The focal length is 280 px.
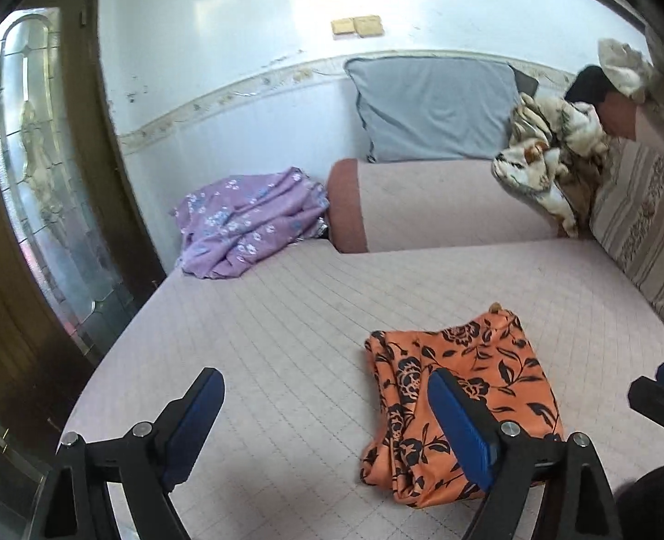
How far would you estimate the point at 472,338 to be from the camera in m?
0.353

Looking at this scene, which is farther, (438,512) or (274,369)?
(274,369)

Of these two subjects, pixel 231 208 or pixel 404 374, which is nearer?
pixel 404 374

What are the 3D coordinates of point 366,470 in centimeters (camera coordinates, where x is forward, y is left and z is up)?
(23.9, -3.8, -20.7)

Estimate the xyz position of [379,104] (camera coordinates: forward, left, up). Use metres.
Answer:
(0.721, -0.141, 0.489)

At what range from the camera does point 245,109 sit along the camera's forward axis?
31.90 inches

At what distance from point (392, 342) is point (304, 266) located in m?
0.390

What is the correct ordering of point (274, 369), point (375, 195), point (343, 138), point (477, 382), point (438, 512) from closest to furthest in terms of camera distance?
point (438, 512)
point (477, 382)
point (274, 369)
point (375, 195)
point (343, 138)

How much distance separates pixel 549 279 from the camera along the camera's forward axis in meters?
0.503

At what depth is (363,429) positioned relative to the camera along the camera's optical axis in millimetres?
305

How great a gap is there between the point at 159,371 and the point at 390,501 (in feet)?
1.477

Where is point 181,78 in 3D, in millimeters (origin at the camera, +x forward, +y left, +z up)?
(747, 537, 716)

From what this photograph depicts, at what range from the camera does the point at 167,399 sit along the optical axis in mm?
375

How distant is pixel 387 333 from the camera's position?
0.367 m

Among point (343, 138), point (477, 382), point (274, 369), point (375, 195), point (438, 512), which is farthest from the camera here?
point (343, 138)

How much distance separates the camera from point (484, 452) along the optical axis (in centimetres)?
5.8

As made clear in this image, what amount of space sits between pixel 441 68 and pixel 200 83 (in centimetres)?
79.0

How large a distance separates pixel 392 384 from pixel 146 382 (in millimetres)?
438

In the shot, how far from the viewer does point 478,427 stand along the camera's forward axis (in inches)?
2.60

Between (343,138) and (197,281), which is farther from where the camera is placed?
(343,138)

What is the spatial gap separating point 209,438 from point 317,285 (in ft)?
1.247

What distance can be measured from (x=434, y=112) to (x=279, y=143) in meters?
0.496

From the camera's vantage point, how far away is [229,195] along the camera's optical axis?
0.797m
